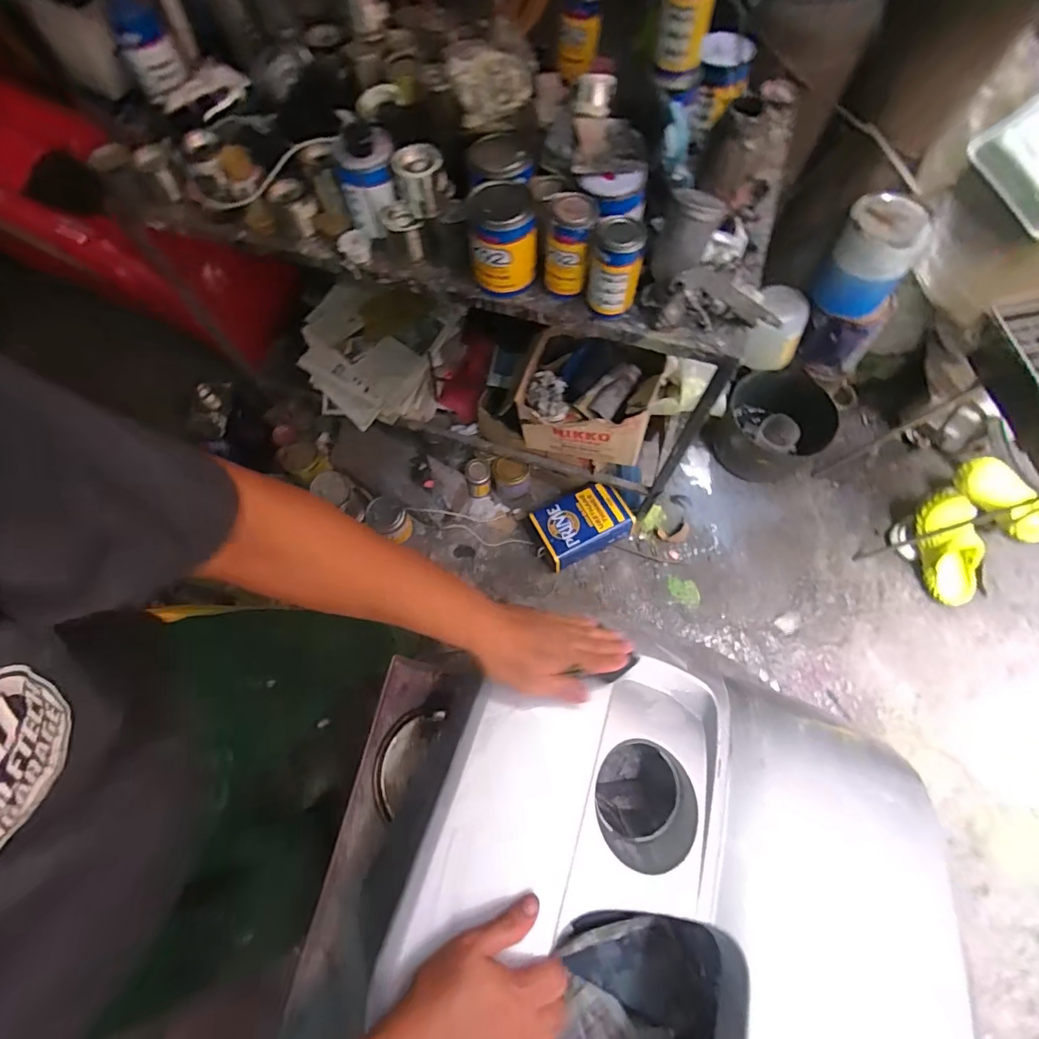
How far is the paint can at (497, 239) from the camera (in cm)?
79.3
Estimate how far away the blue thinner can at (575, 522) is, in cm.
140.0
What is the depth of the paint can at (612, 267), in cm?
76.6
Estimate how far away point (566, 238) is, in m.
0.74
